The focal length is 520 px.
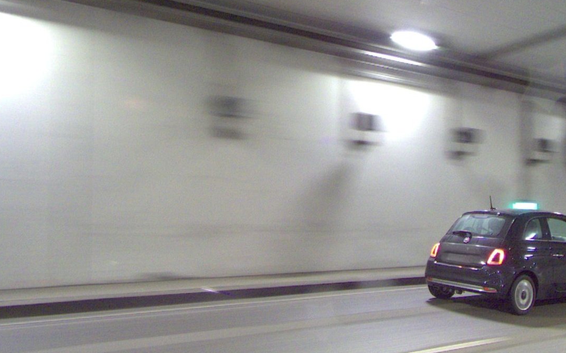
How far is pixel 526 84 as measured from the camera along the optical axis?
13860 millimetres

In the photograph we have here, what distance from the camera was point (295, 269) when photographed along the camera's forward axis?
29.3ft

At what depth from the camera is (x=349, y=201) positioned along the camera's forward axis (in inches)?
432

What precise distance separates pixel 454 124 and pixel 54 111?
857 centimetres

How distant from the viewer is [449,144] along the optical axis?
12578 mm

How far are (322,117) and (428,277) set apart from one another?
4.57 metres

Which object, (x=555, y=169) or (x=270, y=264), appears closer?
(x=270, y=264)

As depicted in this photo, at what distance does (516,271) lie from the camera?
7.37m

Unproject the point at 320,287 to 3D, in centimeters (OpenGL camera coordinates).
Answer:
(59, -169, -808)

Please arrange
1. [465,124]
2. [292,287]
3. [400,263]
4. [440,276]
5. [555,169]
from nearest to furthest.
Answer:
1. [440,276]
2. [400,263]
3. [292,287]
4. [465,124]
5. [555,169]

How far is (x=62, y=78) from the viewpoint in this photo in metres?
8.13

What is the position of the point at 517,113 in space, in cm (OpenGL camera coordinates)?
(628, 160, -1392)

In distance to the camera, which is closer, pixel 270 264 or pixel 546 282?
pixel 546 282

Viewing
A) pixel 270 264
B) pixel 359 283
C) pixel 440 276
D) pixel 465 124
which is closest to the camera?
pixel 440 276

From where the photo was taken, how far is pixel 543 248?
7.52 meters

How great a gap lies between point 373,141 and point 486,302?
504 cm

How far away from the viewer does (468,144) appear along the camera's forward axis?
12.3 meters

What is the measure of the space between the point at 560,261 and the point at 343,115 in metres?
4.93

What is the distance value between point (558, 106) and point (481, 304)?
10.1 m

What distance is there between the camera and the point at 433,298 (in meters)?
7.48

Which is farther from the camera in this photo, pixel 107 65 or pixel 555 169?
pixel 555 169

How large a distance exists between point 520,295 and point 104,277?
655cm

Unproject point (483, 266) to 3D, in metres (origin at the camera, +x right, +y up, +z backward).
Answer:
(2.78, -1.20, -7.09)
